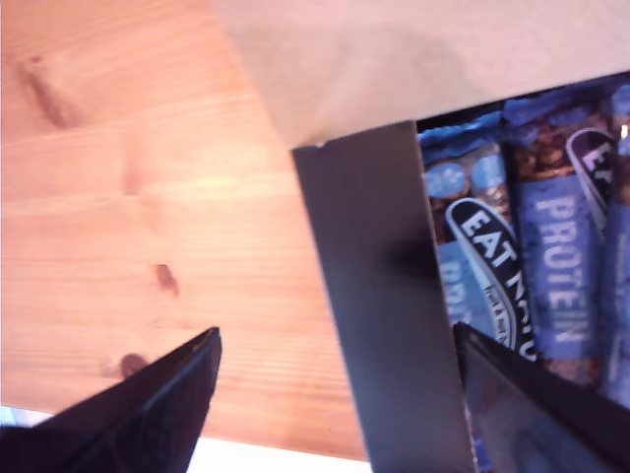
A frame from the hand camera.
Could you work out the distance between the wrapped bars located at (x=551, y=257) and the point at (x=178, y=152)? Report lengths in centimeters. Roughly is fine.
roughly 21 cm
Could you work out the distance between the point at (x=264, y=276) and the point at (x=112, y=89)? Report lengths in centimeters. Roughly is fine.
roughly 15 cm
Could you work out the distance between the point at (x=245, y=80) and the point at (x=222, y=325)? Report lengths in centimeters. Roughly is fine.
roughly 15 cm
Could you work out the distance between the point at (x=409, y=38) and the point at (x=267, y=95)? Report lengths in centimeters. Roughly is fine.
roughly 5 cm
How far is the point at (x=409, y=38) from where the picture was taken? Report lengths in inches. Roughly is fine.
roughly 5 in
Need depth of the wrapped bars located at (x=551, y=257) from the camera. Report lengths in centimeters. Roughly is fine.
roughly 16 cm
